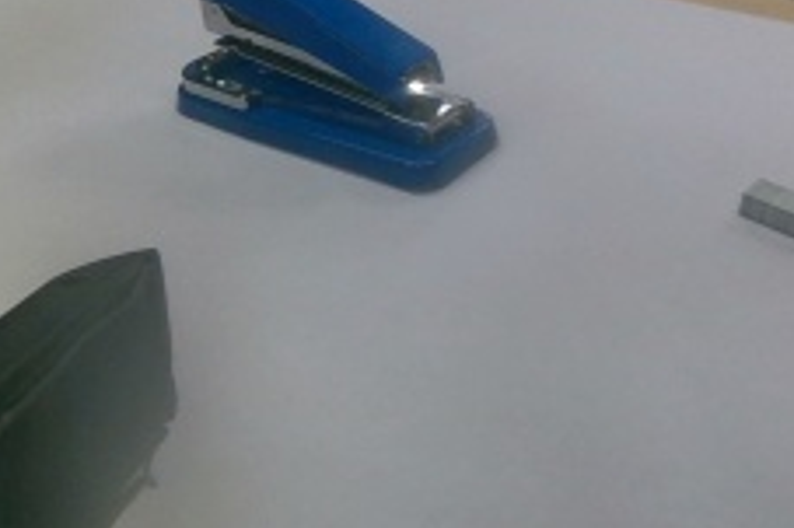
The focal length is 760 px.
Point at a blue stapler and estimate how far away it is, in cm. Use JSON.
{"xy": [316, 78], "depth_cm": 28.4}
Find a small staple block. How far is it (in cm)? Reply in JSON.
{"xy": [781, 208], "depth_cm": 23.7}
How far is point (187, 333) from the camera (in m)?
0.21
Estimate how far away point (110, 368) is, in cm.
7.7
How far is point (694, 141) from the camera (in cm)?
28.5
